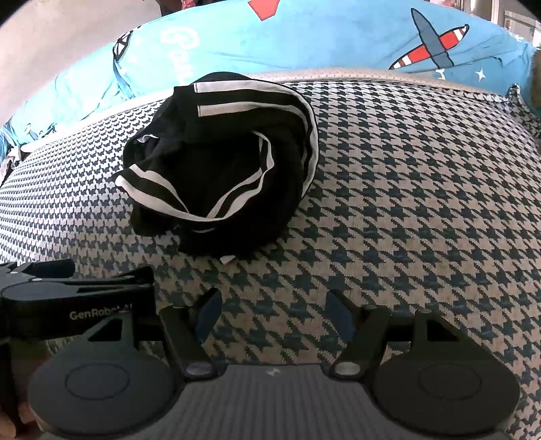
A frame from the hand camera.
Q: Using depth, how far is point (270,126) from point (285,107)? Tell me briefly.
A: Around 19 mm.
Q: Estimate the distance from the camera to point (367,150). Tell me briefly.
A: Roughly 243 mm from the viewpoint.
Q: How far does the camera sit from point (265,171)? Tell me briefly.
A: About 174 mm from the camera.
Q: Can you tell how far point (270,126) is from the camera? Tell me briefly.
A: About 176 mm.
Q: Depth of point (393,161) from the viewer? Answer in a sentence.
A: Its depth is about 229 mm.
